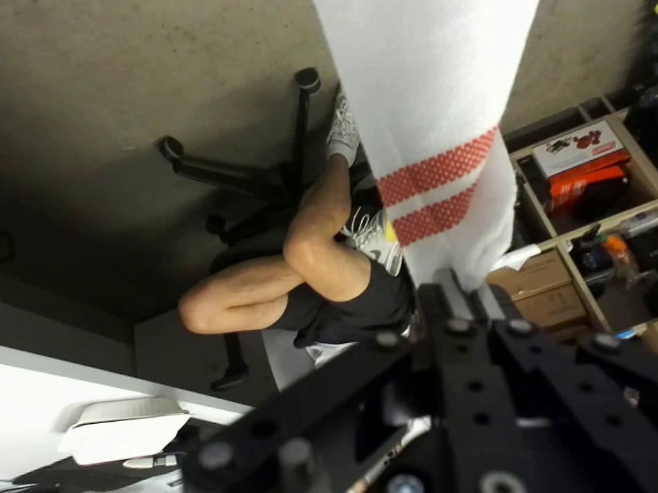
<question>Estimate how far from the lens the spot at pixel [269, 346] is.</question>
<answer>~58.1 in</answer>
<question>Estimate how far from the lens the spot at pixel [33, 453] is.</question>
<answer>~42.8 in</answer>
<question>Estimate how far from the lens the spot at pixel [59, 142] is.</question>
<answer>~58.4 in</answer>
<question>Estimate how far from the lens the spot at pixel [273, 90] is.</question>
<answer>~57.4 in</answer>
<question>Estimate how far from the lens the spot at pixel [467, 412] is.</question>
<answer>~3.5 in</answer>
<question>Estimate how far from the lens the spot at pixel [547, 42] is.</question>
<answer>~52.0 in</answer>
